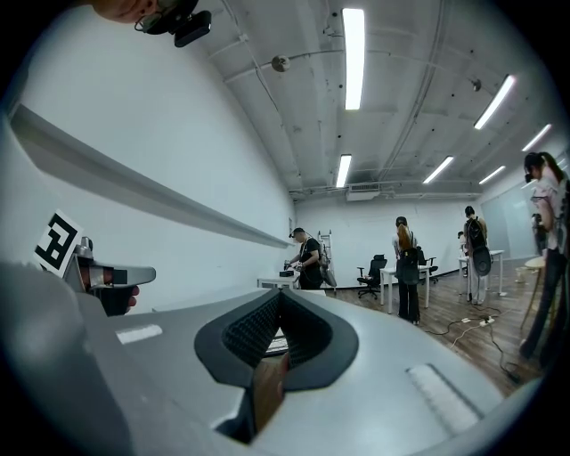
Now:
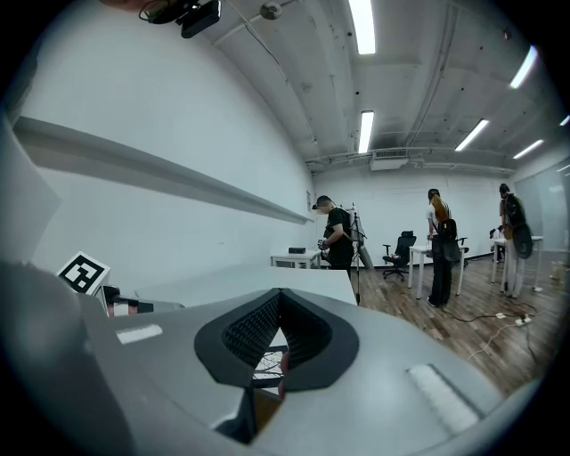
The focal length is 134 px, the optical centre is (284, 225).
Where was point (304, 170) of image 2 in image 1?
[287, 199]
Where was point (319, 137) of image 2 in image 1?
[303, 172]
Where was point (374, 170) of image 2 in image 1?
[349, 201]
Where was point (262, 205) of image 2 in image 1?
[251, 232]
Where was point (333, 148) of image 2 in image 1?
[315, 181]
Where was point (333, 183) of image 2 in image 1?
[313, 211]
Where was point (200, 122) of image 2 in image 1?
[210, 161]
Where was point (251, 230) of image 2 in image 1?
[242, 255]
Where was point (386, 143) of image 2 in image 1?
[361, 178]
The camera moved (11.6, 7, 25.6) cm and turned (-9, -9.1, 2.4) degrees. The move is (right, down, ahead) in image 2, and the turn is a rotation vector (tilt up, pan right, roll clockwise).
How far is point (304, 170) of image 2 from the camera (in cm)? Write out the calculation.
Same point in image 1: (287, 199)
Lens distortion: small
Corrected for the turn = (287, 199) rotated by (9, 9.1, -2.4) degrees = (308, 175)
Parallax in y = 175 - 170 = 5 px, too small to triangulate
Depth by eye ~ 318.0 cm
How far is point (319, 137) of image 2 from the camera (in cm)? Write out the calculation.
Same point in image 1: (303, 172)
Lens distortion: too large to triangulate
Depth by eye ~ 262.0 cm
